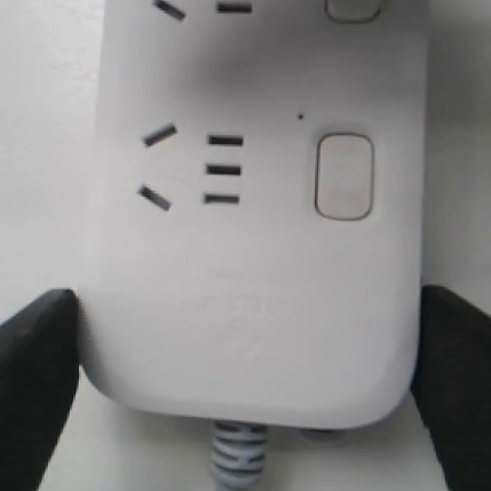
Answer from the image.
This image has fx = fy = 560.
- the switch at column 343, row 191 L-R distance from jaws: 1.9 centimetres to the right
- sensor-to-power strip at column 250, row 286 distance: 11.1 centimetres
- jaw tips to the switch at column 343, row 191 forward along the approach axis: 0.5 centimetres
- sideways and up-down gripper shift to the power strip at column 250, row 286: 0.0 centimetres to the right; 1.7 centimetres up
